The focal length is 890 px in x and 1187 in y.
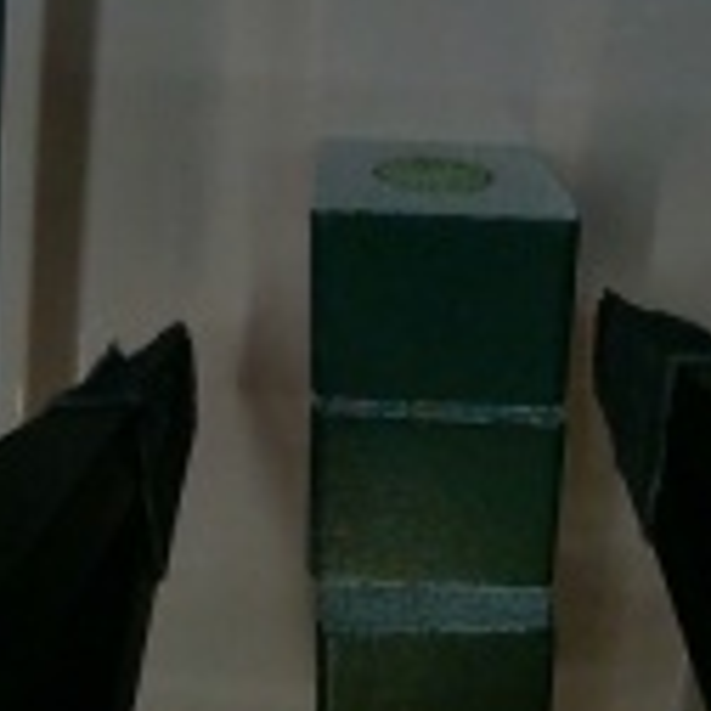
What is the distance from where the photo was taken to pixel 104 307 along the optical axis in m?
0.161

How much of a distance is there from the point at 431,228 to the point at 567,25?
44mm

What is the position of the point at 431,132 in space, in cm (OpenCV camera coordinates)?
(1.3, -2.8, 14.9)

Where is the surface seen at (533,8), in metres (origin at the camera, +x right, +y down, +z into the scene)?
(0.029, -0.043, 0.143)

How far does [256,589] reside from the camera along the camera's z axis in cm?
17.6

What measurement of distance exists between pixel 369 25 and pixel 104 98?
0.047 m

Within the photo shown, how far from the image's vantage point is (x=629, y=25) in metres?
0.142

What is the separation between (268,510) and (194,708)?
0.038 m

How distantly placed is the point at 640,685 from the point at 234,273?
0.100 metres

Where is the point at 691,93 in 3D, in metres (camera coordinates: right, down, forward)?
(0.056, -0.033, 0.145)

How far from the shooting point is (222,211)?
0.155 metres

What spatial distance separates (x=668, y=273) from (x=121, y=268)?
0.097 m

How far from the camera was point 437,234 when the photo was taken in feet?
0.394

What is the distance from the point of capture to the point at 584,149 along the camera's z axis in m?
0.148

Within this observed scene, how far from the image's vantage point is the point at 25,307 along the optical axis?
15.6cm

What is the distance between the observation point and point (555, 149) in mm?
149

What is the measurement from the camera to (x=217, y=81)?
0.488 feet

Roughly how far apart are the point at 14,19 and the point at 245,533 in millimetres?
81
